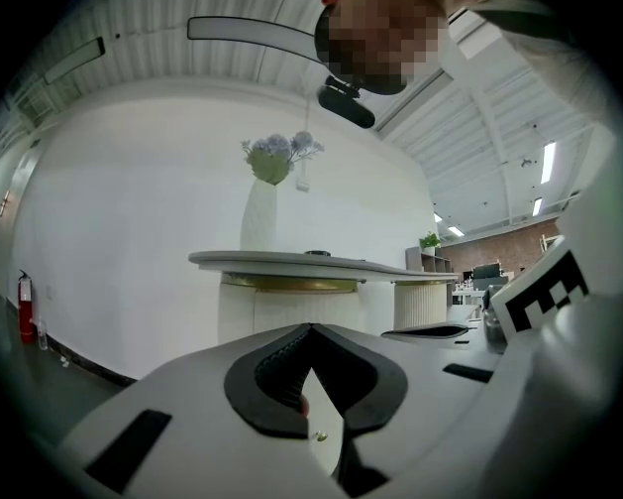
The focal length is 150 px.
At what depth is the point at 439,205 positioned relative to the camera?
10.441ft

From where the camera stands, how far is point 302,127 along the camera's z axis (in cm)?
106.7

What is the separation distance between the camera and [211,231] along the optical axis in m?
0.672

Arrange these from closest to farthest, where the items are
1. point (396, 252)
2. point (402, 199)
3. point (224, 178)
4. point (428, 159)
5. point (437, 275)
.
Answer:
point (437, 275)
point (224, 178)
point (396, 252)
point (402, 199)
point (428, 159)

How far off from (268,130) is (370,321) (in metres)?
1.601

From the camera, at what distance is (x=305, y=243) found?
2.856 feet

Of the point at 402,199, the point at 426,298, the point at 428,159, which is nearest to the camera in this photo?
the point at 426,298

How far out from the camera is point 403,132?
1539 mm

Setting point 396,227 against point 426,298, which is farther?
point 396,227

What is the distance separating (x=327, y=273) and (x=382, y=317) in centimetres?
107.6

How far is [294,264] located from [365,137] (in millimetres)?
1931

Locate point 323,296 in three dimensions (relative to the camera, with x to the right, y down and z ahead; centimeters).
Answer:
(2.3, 8.9, 27.7)

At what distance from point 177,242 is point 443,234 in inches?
291.88

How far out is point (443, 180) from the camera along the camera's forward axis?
89.16 inches

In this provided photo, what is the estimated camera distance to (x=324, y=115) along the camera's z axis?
1.233m

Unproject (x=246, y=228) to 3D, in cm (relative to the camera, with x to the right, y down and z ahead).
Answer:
(-13.0, -4.1, 28.1)

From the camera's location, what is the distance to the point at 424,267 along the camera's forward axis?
1.314 metres

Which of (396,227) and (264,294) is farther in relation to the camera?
(396,227)

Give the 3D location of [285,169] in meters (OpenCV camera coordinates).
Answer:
(-0.059, -0.184, 0.315)

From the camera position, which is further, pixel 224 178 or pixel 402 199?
pixel 402 199

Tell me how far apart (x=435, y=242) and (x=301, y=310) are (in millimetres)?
1704

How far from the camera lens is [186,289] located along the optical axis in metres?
0.576

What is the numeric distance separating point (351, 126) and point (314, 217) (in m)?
1.338
